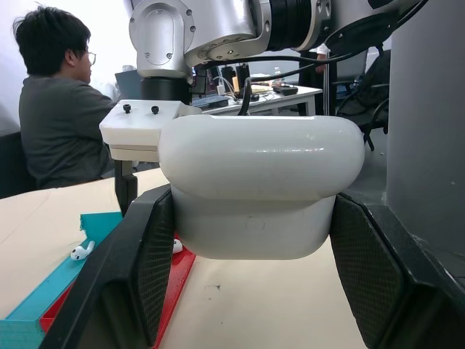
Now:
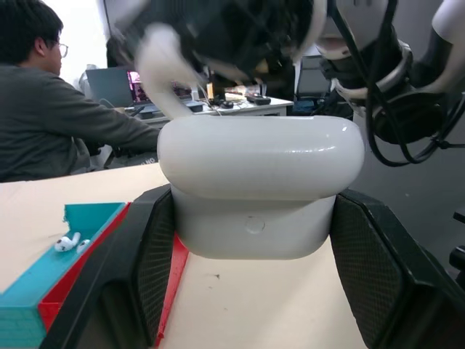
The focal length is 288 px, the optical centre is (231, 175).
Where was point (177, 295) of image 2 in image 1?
[176, 308]
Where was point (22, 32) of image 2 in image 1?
[52, 44]
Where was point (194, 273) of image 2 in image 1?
[195, 283]
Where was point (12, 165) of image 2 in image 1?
[50, 170]
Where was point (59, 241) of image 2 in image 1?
[74, 250]
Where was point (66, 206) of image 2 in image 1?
[82, 215]
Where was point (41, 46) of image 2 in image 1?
[71, 57]
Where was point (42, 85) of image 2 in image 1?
[71, 93]
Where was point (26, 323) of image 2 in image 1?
[31, 336]
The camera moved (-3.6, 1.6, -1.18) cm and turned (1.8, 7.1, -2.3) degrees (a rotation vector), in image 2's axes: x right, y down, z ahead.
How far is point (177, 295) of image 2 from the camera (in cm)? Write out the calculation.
Same point in image 1: (176, 308)
Lens distortion: small
Without the rotation = (176, 308) rotated by (-1.8, -7.1, 2.3) degrees = (131, 321)
Parallax in x = 131 - 177 = -46 px
Pixels from centre = 131 - 231 = -100 px
Depth = (focal length * move right - pixels from centre * move ahead) / parallax = (288 * (-3.6) - (-100) * (-1.18)) / (-46) = (-1036.8 - 118) / (-46) = -1154.8 / (-46) = 25.1 cm
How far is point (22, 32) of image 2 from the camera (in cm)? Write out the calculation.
Same point in image 1: (52, 44)
Lens distortion: small
Without the rotation = (52, 44) rotated by (-1.8, -7.1, 2.3) degrees = (7, 35)
Parallax in x = 7 - 22 = -15 px
Pixels from centre = 7 - 231 = -224 px
Depth = (focal length * move right - pixels from centre * move ahead) / parallax = (288 * (-3.6) - (-224) * (-1.18)) / (-15) = (-1036.8 - 264.32) / (-15) = -1301.12 / (-15) = 86.7 cm
